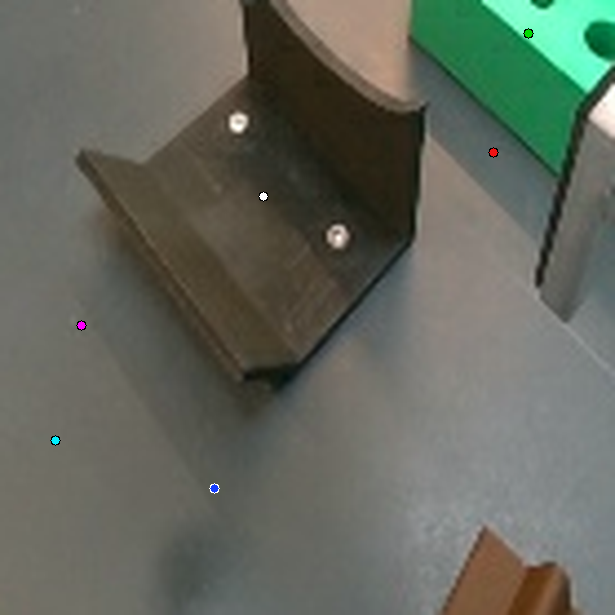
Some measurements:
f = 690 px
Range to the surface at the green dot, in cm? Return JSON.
{"answer_cm": 32.2}
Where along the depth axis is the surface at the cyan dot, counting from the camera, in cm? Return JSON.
{"answer_cm": 31.0}
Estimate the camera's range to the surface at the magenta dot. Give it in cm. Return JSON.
{"answer_cm": 33.1}
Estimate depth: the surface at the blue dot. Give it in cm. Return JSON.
{"answer_cm": 29.7}
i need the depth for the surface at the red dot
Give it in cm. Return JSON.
{"answer_cm": 35.7}
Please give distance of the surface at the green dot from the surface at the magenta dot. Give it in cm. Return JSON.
{"answer_cm": 23.7}
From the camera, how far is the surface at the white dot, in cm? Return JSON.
{"answer_cm": 34.5}
